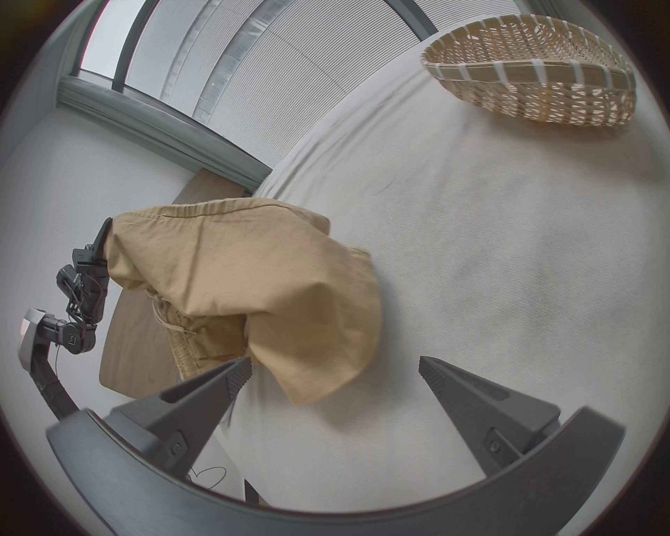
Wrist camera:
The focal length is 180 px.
What depth does the camera see the surface at column 430, row 149 at? Tell me briefly. 0.176m from the camera.
checking depth order, the surface at column 252, row 177 or the surface at column 432, row 187 nearer the camera? Answer in a sentence. The surface at column 432, row 187 is nearer the lens.
distance camera the surface at column 228, row 146
Tell me briefly. Roughly 1.002m from the viewpoint.
Is the surface at column 289, row 300 more remote from the camera than the surface at column 447, row 214? no
How far are the surface at column 228, row 146 and the surface at column 306, row 409 from each other? Tell me briefly. roughly 1.485m
